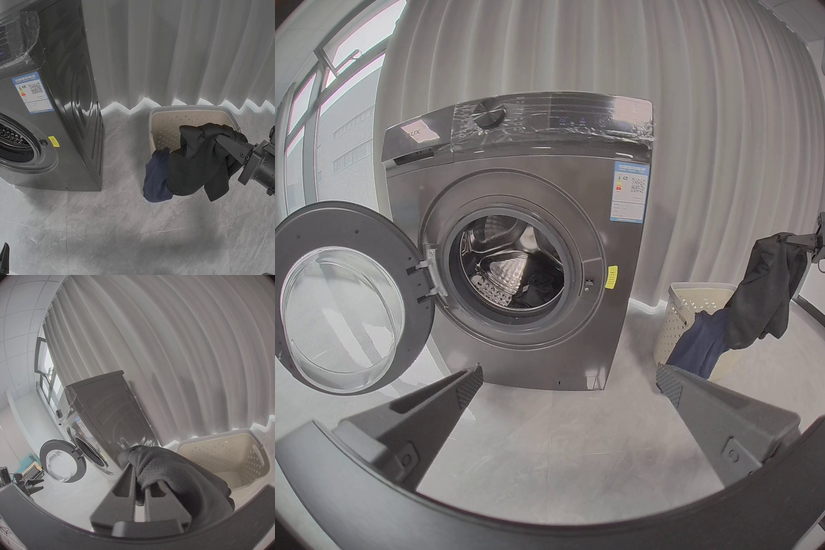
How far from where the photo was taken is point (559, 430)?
1.614 feet

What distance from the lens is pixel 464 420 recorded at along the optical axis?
50.9cm

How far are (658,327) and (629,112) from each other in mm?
994

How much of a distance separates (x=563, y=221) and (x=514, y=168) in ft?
0.448

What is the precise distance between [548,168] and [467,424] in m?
0.771

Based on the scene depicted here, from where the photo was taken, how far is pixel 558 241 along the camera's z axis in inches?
14.58

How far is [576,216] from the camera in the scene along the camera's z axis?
0.348m

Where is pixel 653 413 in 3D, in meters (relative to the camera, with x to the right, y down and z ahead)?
(0.359, 0.496, 0.502)

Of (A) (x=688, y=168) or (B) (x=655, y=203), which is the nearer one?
(A) (x=688, y=168)

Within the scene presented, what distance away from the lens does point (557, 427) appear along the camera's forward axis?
1.647 feet

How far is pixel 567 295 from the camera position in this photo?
42.7 cm

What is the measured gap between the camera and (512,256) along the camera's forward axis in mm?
725

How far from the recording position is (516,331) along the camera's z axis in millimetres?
499

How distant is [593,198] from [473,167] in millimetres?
238

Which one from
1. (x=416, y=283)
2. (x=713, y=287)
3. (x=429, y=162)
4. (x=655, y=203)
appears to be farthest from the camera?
(x=655, y=203)

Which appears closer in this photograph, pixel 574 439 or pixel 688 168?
pixel 574 439

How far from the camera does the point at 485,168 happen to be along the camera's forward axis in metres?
0.317

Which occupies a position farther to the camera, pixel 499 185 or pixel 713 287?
pixel 713 287

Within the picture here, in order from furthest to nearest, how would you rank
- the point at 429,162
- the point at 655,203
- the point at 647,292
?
the point at 647,292 > the point at 655,203 > the point at 429,162

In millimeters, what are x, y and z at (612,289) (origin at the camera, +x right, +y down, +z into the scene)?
(141, 33, 403)

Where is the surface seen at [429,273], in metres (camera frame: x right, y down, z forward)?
(-0.319, -0.003, 0.445)

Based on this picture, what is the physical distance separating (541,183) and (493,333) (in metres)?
0.412

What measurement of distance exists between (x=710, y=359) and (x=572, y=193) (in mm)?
579
